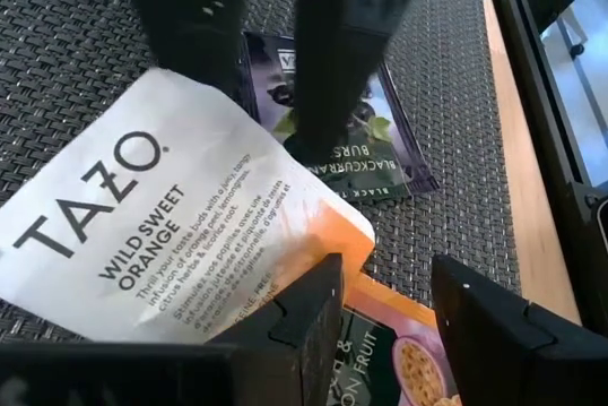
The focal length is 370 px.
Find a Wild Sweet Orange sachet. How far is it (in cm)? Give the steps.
Position in the image: (158, 231)
Edge pixels: (79, 334), (279, 143)
Apparent size = sqrt((279 - 79)**2 + (334 - 143)**2) = 277 px
Actual size ~ 6.3 cm
Distance from the camera = focal length * actual size / apparent size = 370 * 6.3 / 277 = 8.4 cm
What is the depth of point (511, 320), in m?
0.066
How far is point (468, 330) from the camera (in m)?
0.077
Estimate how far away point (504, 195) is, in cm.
13.9
